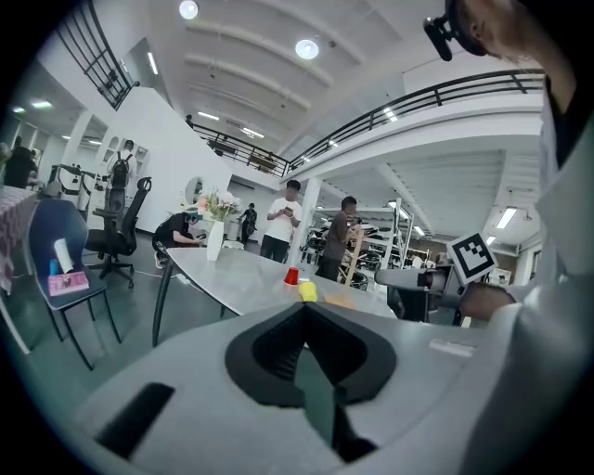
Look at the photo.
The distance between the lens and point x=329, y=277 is 1.66 meters.
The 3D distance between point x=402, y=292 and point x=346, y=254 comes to 1.96 meters.
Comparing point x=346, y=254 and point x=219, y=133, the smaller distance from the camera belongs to point x=346, y=254.
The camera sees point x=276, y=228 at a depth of 1.95 meters.
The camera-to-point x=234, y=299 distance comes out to 0.40 meters.
